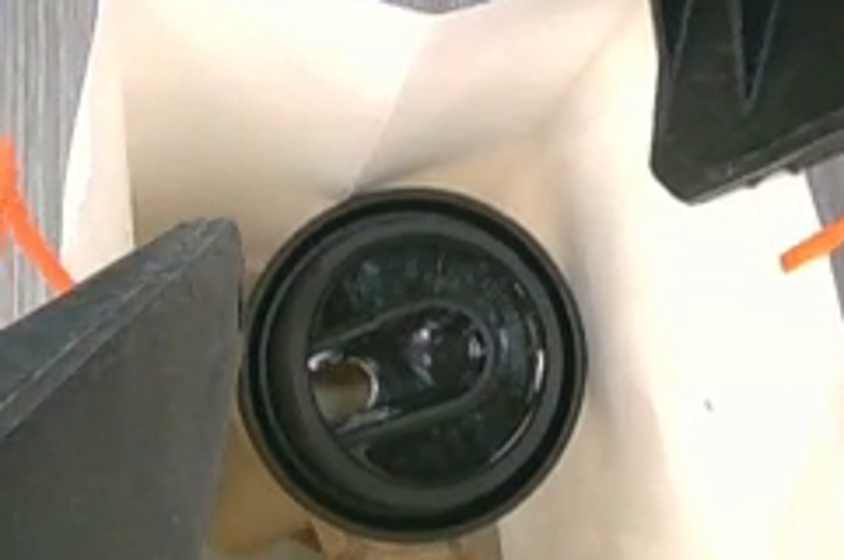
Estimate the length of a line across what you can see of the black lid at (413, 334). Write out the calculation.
Real size ≈ 8.7 cm
Opposite edges: (413, 190), (413, 544)
Size in the image = 544 - 190 = 354 px
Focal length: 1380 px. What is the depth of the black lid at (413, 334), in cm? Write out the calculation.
Distance = focal length × real size / size in the image = 1380 × 8.7 / 354 = 33.9 cm
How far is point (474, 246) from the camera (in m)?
0.339
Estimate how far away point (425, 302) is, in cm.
33.7
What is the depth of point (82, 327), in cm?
11.1
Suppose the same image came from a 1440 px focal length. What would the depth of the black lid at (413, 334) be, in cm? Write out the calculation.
Distance = focal length × real size / size in the image = 1440 × 8.7 / 354 = 35.4 cm
